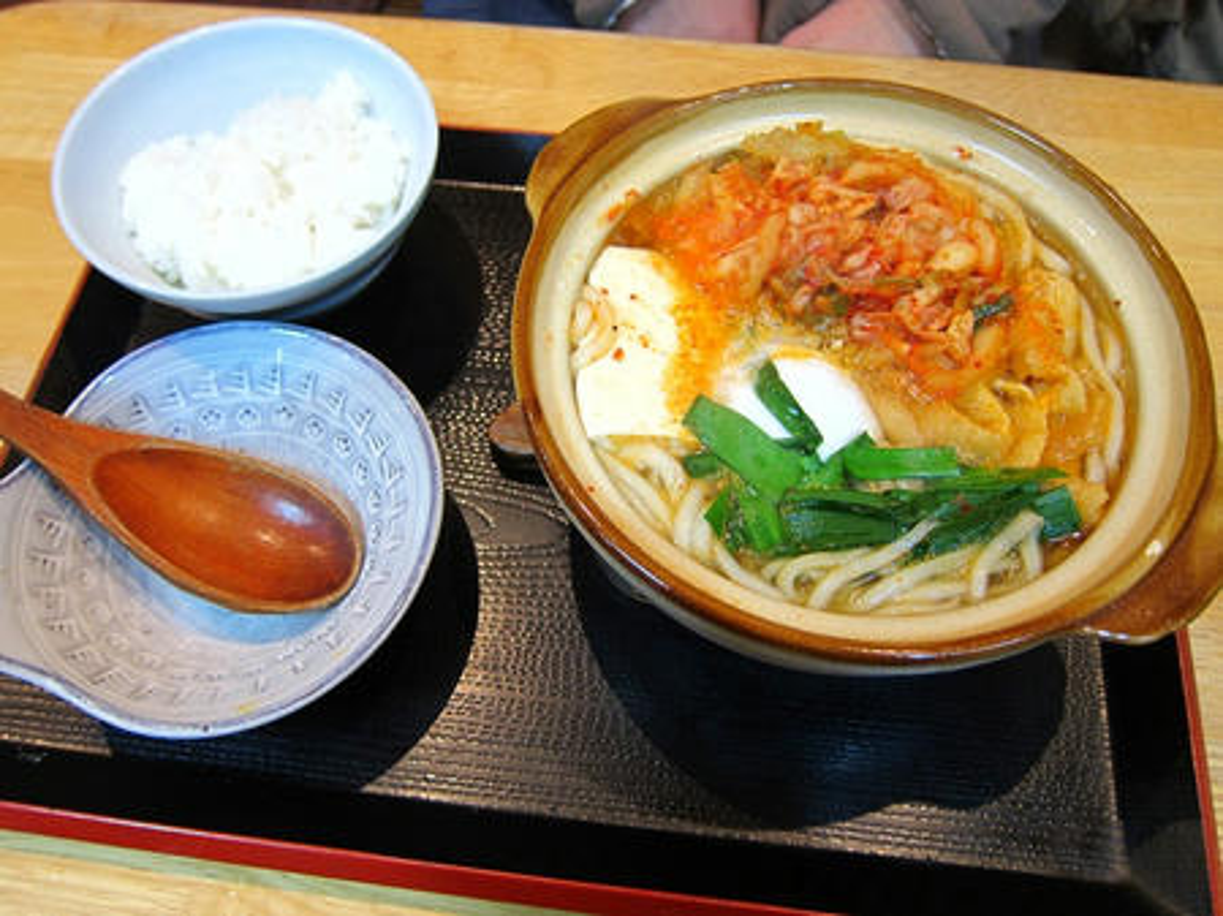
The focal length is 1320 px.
the white ceramic bowl seen at (210, 104) span across: 128 millimetres
the bowl of rice seen at (248, 167)_width: 124 millimetres
the white rice seen at (264, 191) real-world length: 91 millimetres
